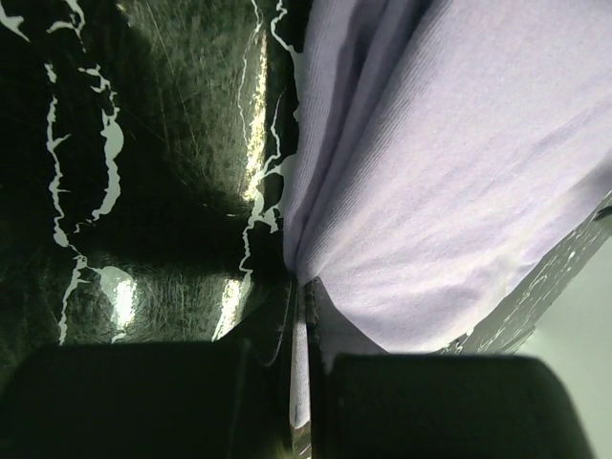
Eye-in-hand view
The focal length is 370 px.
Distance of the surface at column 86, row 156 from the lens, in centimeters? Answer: 8.0 cm
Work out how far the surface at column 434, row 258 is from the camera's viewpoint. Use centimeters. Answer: 17.0 cm
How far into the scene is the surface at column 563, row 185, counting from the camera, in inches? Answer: 7.6 in
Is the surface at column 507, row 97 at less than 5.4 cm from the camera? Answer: No
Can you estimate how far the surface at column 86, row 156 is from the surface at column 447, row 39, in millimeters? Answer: 95 mm
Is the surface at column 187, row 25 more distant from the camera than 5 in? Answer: No
